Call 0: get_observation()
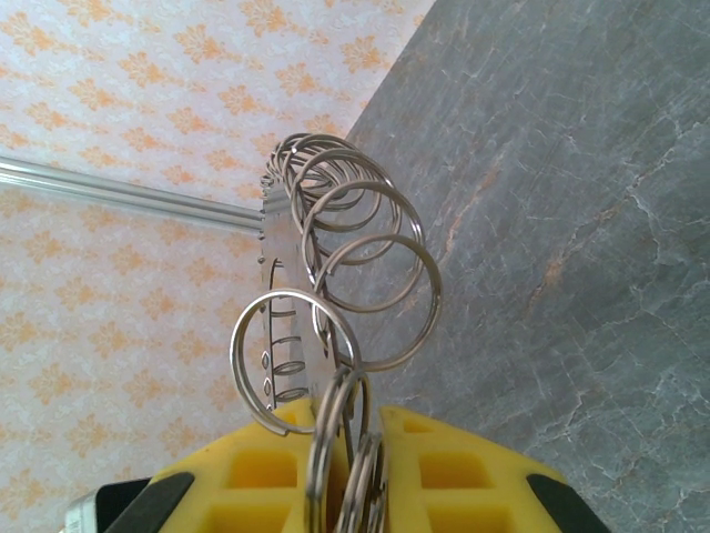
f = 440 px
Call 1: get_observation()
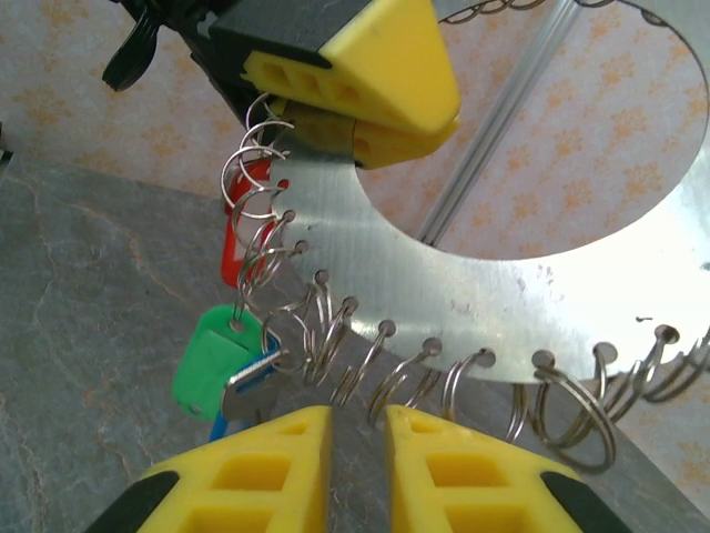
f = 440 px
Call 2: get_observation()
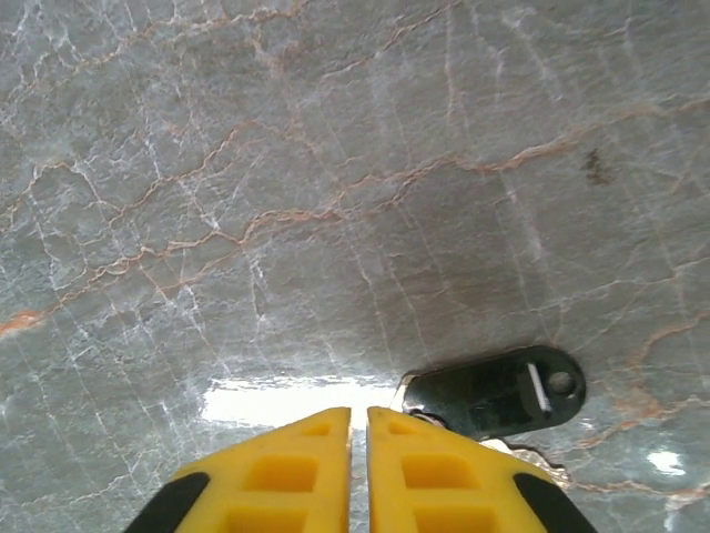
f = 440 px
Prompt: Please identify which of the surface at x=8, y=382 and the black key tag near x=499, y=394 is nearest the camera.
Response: Of the surface at x=8, y=382 and the black key tag near x=499, y=394, the shallower in depth is the black key tag near x=499, y=394.

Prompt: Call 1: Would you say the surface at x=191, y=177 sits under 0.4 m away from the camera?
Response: No.

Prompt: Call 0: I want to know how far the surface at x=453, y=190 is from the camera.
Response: The surface at x=453, y=190 appears at a camera distance of 0.373 m.

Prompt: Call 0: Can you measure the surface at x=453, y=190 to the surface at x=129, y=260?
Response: Measured in 3D, the distance from the surface at x=453, y=190 to the surface at x=129, y=260 is 0.615 m.

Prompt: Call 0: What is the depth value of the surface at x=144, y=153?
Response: The surface at x=144, y=153 sits 0.708 m from the camera.

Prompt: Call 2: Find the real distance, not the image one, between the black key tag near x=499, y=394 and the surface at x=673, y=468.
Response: distance from the black key tag near x=499, y=394 to the surface at x=673, y=468 is roughly 0.048 m

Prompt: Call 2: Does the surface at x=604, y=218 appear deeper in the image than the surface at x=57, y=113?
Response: No.

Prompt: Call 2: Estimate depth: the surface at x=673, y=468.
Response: The distance from the camera to the surface at x=673, y=468 is 0.112 m.

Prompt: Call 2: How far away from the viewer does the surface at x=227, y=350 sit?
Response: Along the camera's viewing axis, the surface at x=227, y=350 is 0.133 m out.

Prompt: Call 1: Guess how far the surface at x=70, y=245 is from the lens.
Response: The surface at x=70, y=245 has a depth from the camera of 0.401 m.

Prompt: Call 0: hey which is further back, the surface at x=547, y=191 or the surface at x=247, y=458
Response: Of the surface at x=547, y=191 and the surface at x=247, y=458, the one farther from the camera is the surface at x=547, y=191.

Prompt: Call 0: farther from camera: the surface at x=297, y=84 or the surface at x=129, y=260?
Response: Looking at the surface at x=297, y=84 and the surface at x=129, y=260, the one further back is the surface at x=129, y=260.

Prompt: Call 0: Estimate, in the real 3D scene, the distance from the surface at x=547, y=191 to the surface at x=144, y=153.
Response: The surface at x=144, y=153 lies at a distance from the surface at x=547, y=191 of about 0.654 m.

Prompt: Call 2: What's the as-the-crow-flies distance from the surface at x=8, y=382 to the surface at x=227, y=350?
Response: The estimated distance from the surface at x=227, y=350 to the surface at x=8, y=382 is 0.089 m.

